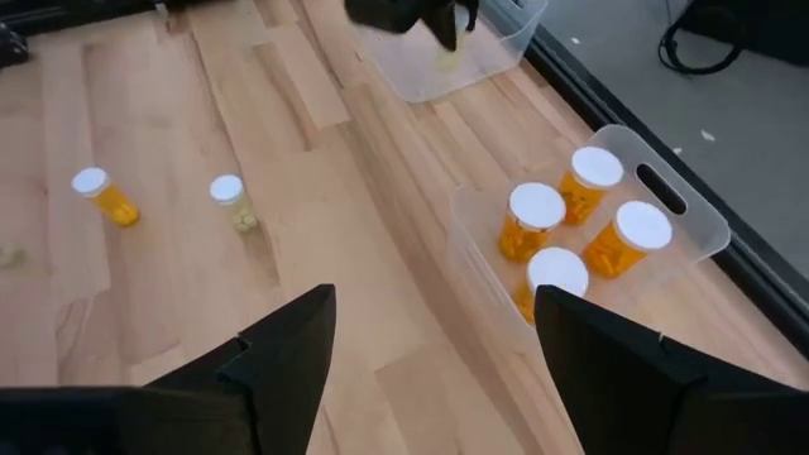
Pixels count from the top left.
1. How wide must the gripper open to fit around the white cap at (x=641, y=221)?
(1) 0.02 metres
(2) 0.03 metres
(3) 0.04 metres
(4) 0.07 metres
(3) 0.04 metres
